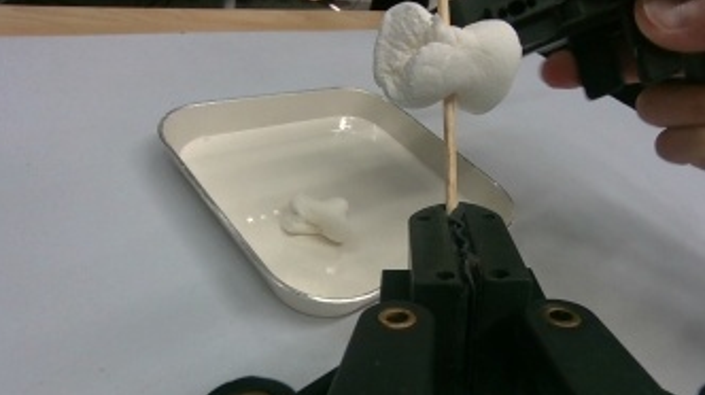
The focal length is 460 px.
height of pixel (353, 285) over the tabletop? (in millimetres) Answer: 0 millimeters.
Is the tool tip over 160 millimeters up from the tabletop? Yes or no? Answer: No.
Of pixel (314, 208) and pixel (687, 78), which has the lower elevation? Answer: Pixel (314, 208).
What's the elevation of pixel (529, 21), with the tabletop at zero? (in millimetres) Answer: 118 millimeters.
